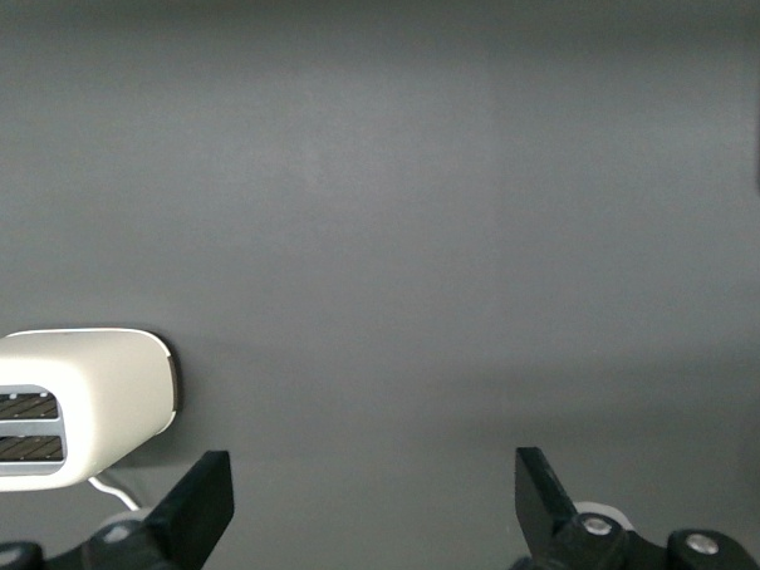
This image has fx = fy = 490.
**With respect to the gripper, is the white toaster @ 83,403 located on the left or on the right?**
In the photo, the white toaster @ 83,403 is found to the left of the gripper.

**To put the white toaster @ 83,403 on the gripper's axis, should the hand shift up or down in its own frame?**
To aim directly at the white toaster @ 83,403, the end effector must shift, in its own frame, down.

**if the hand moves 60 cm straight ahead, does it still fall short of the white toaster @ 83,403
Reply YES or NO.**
NO

